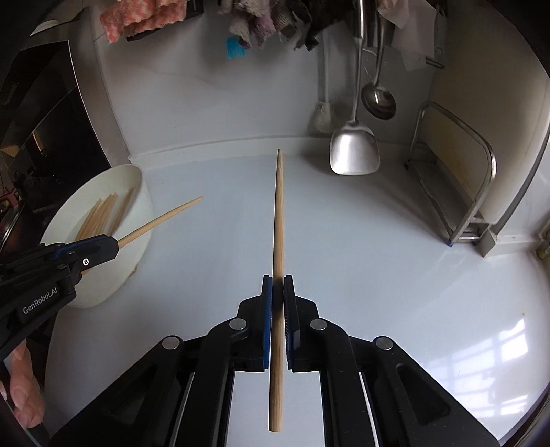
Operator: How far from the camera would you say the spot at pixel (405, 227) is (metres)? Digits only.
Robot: 0.284
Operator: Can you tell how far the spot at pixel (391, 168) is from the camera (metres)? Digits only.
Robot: 0.385
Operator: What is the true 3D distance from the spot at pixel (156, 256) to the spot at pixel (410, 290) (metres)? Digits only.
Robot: 0.354
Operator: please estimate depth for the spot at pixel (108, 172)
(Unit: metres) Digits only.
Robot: 0.329
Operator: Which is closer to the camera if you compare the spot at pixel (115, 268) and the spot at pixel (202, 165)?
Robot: spot at pixel (115, 268)
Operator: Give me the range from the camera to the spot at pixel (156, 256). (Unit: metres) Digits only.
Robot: 0.280
